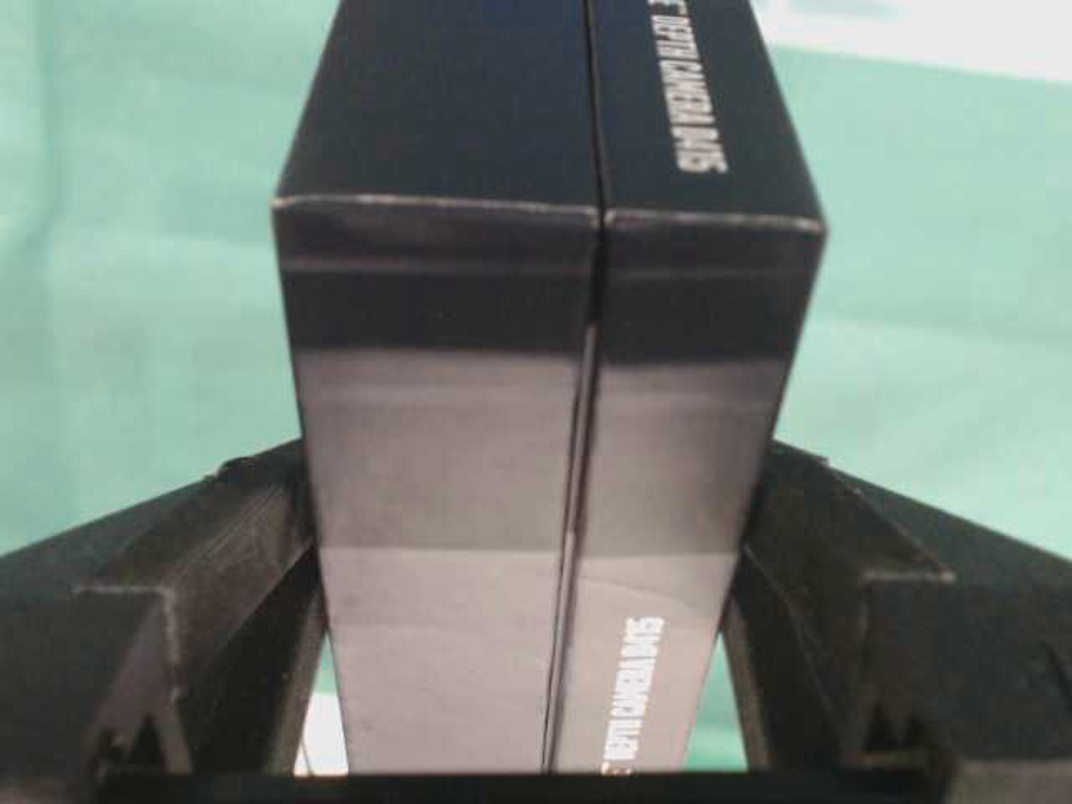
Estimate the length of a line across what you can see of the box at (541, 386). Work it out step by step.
True size ≈ 5.0 cm
Opposite edges: (297, 386), (784, 386)
Size in pixels = 784 − 297 = 487 px
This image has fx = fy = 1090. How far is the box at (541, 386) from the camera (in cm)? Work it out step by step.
Distance from the camera = focal length × true size ÷ size in pixels = 1090 × 5.0 ÷ 487 = 11.2 cm
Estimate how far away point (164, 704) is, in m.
0.097
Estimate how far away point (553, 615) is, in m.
0.135
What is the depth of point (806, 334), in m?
0.433
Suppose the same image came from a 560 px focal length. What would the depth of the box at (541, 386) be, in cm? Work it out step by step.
Distance from the camera = focal length × true size ÷ size in pixels = 560 × 5.0 ÷ 487 = 5.7 cm
